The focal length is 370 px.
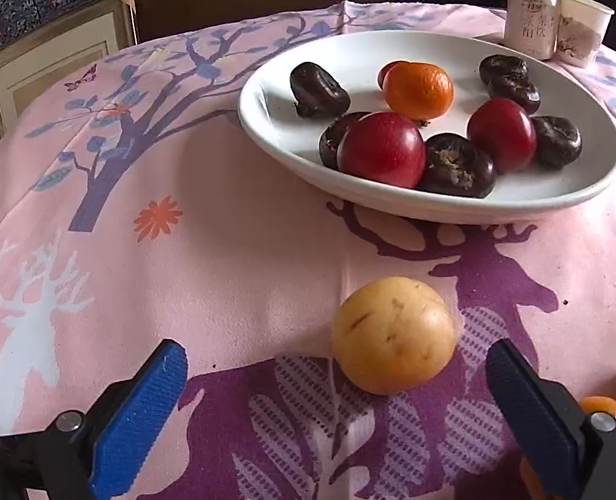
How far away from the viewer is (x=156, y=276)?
17.4cm

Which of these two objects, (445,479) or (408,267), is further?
(408,267)

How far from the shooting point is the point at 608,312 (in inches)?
5.12

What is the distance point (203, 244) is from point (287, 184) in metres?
0.059

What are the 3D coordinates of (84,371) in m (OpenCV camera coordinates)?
(-0.103, 0.055, 0.143)

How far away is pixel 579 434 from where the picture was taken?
0.186ft

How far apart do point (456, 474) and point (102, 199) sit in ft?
0.815

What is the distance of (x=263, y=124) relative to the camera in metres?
0.209

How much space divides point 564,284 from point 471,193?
0.063m

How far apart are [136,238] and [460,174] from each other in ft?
0.564

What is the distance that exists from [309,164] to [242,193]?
0.064 meters

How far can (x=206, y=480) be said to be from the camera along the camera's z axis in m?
0.110

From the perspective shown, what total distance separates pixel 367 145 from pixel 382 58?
0.645ft

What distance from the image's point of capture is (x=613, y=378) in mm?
110

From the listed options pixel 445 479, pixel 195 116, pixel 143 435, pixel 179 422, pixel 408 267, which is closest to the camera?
pixel 143 435

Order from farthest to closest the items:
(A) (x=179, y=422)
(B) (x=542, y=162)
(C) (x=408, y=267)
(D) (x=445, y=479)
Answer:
(B) (x=542, y=162)
(C) (x=408, y=267)
(A) (x=179, y=422)
(D) (x=445, y=479)

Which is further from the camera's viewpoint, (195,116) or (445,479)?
(195,116)

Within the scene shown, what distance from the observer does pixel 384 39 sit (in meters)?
0.296

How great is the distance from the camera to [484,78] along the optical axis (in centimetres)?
26.0

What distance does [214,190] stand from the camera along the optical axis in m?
0.212

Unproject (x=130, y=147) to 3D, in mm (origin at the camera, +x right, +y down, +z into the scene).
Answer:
(-141, -79, 265)

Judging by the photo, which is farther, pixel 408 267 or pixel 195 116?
pixel 195 116

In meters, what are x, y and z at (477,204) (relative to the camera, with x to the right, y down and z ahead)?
(0.065, -0.017, 0.132)
